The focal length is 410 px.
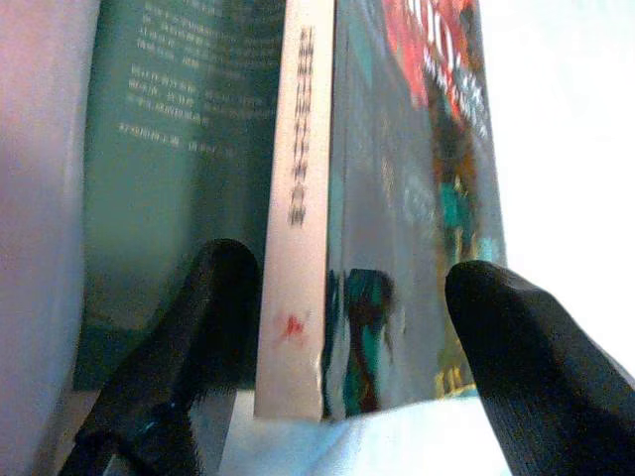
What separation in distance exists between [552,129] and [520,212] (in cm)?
7.3

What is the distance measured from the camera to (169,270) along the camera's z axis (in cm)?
10.7

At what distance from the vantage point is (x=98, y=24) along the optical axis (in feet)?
0.375

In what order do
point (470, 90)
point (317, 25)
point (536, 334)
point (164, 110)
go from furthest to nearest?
point (470, 90)
point (164, 110)
point (317, 25)
point (536, 334)

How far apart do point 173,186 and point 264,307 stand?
6.0 cm

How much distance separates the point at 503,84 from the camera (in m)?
0.229

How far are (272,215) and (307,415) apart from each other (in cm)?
3.5

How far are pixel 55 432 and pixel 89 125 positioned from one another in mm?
74

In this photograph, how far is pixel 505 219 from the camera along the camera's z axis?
0.200m

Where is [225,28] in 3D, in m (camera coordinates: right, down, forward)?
(-0.033, -0.073, 0.138)

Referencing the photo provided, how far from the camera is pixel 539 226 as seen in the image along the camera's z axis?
21.1 centimetres

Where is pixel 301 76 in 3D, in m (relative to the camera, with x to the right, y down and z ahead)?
(-0.004, -0.034, 0.084)

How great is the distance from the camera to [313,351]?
0.068 m

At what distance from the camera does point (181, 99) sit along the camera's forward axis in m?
0.124

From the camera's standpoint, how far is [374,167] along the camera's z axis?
0.104 meters

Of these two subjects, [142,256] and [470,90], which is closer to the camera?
[142,256]

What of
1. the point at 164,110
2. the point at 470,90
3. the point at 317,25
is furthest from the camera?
the point at 470,90

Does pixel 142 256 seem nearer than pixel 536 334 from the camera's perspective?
No

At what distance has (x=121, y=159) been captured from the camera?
0.109m

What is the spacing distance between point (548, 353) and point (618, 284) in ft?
0.715

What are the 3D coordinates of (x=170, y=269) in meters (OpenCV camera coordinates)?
(-0.040, 0.008, 0.107)

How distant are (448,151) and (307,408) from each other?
0.420ft
